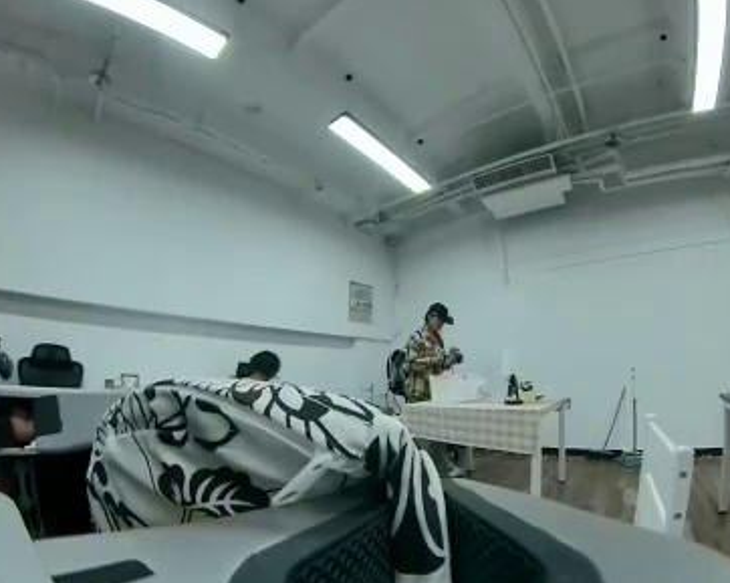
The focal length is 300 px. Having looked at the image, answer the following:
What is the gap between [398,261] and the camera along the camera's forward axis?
475.3 centimetres

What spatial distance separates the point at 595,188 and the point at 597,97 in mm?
1052

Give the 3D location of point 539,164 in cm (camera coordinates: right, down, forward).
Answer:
(166.0, -130.6, 256.6)

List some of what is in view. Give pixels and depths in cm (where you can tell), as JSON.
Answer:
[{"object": "fabric", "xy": [232, 434]}, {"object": "chair", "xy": [662, 501], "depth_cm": 26.7}]

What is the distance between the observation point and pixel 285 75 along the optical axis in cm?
232.5

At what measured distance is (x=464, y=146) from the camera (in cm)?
314.9

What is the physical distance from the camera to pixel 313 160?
3.354 m

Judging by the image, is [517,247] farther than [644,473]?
Yes

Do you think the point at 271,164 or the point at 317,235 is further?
the point at 317,235

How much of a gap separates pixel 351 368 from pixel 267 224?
2.026 meters

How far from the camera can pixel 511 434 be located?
1.477 metres

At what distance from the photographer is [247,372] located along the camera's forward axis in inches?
102.35

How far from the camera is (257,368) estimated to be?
2466 mm

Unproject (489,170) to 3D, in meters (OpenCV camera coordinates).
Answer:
(1.243, -1.293, 2.879)

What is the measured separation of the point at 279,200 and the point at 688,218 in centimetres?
449.3

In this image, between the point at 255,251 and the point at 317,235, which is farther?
the point at 317,235

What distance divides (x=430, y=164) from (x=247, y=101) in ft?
6.893

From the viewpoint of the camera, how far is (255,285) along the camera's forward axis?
3110 mm
